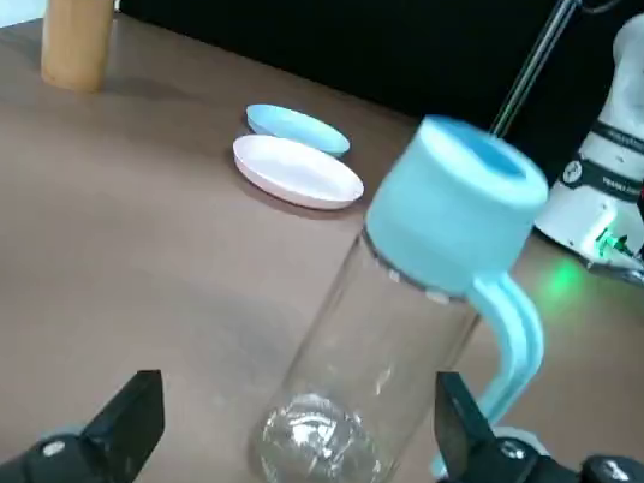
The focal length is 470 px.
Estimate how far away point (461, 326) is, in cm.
20.0
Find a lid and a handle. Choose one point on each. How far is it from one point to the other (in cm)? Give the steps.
Lid: at (457, 204), depth ~ 17.4 cm
Handle: at (501, 303), depth ~ 18.0 cm
Difference in the image plane ~ 4.2 cm
Depth difference = 18.0 - 17.4 = 0.6 cm
Total distance = sqrt(difference in the image plane**2 + depth difference**2) = sqrt(4.2**2 + 0.6**2) = 4.2 cm
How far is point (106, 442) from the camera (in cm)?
10.6
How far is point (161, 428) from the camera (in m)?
0.142
